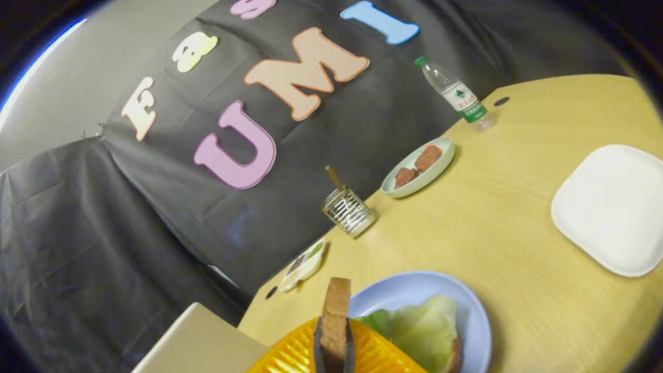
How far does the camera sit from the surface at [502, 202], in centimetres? 24.5 cm
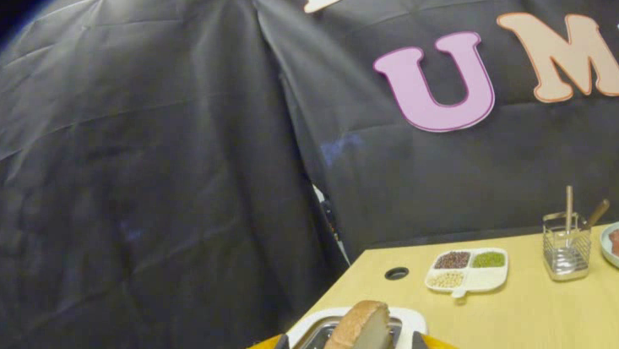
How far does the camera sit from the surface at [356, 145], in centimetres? 85.9 cm
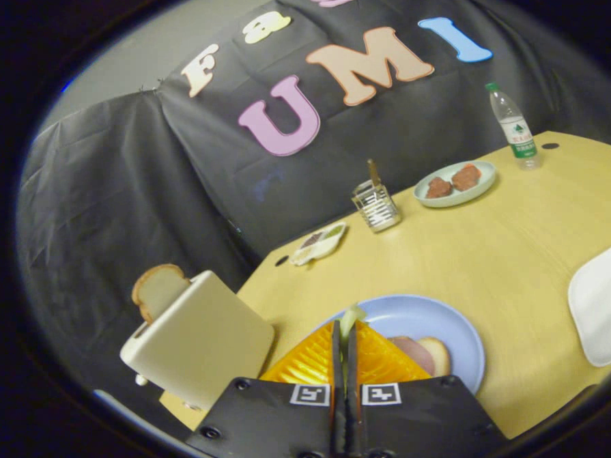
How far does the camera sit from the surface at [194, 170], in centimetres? 97.5 cm
